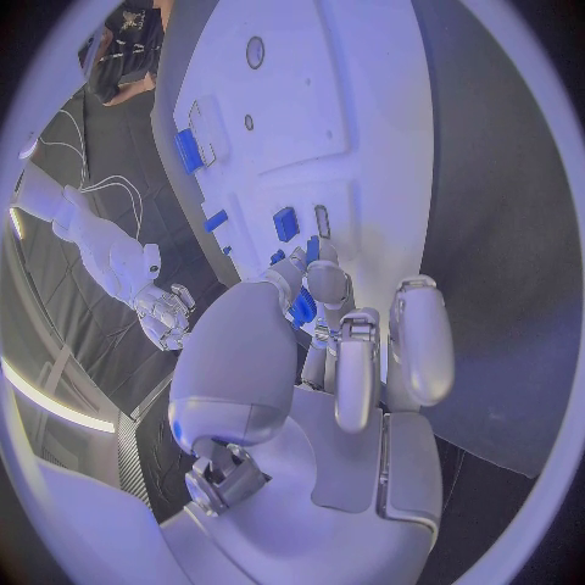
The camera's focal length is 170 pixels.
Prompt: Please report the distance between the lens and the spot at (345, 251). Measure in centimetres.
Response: 13.0

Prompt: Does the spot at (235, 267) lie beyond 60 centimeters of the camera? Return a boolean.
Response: False

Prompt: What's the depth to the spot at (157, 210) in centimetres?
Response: 76.1

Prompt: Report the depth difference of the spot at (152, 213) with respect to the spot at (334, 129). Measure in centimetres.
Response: 66.4

